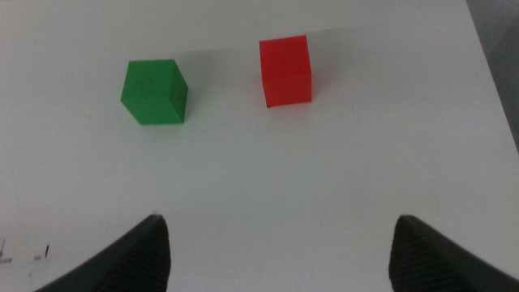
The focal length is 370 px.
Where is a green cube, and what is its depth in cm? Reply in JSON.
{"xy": [154, 96], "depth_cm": 37.5}
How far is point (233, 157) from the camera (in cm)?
39.0
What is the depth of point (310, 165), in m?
0.375
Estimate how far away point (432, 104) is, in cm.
38.8
